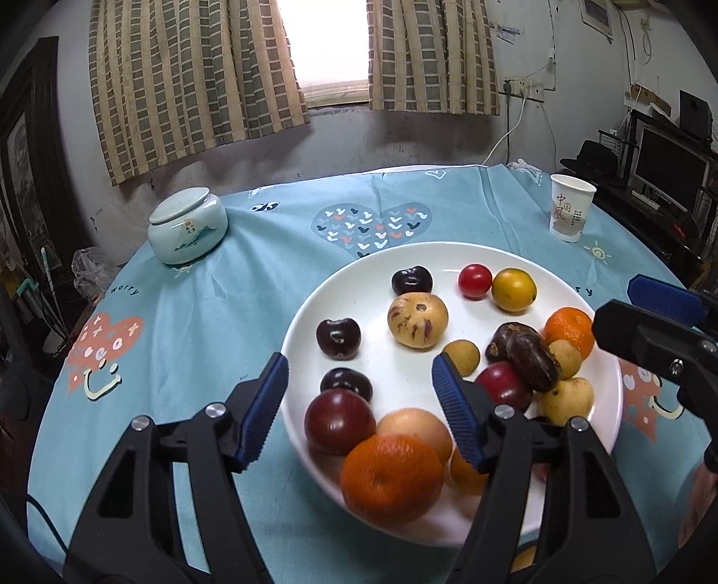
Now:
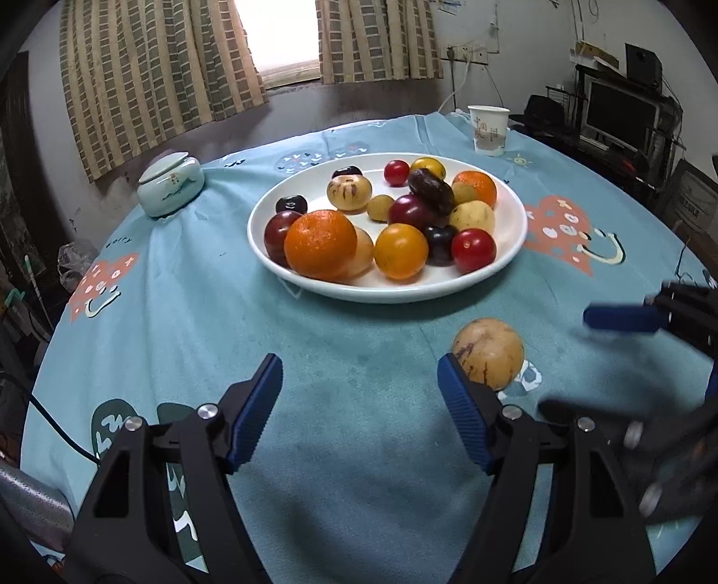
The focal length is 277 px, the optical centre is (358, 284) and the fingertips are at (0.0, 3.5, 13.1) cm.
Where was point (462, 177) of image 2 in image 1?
[561, 320]
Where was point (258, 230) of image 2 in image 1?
[294, 391]
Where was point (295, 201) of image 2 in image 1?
[344, 329]
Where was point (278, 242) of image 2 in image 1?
[325, 444]
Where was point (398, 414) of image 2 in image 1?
out of view
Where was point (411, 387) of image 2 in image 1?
out of view
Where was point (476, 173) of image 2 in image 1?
[577, 313]
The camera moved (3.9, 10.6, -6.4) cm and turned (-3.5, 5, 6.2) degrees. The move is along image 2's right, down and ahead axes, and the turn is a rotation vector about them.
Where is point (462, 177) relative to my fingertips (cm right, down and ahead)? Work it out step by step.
In image 1: (561, 320)
Lens distortion: too large to triangulate
Estimated depth ≈ 23.7 cm
Right of the camera ≈ 9.9 cm
Down from the camera ≈ -10.2 cm
Offset = (right, down, depth) - fingertips = (9.9, -10.2, 23.7) - (0.0, 3.5, 13.1) = (9.9, -13.7, 10.6) cm
Between the fingers? no
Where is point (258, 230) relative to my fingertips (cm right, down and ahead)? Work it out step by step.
In image 1: (294, 391)
Lens distortion: small
With the camera's turn undone = (294, 391) rotated by (3.5, -5, -6.2) degrees = (281, 382)
Parallax in y = 382 - 230 = 152 px
Pixels from centre = 382 - 284 = 98 px
Depth = (focal length * move down - pixels from centre * move ahead) / parallax = (277 * 10.6 - 98 * (-6.4)) / 152 = (2936.2 - (-627.2)) / 152 = 3563.4 / 152 = 23.4 cm
Right of the camera ≈ -9.1 cm
Down from the camera ≈ -4.9 cm
Offset = (right, down, depth) - fingertips = (-9.1, -4.9, 23.4) - (0.0, 3.5, 13.1) = (-9.1, -8.4, 10.3) cm
Between the fingers? no
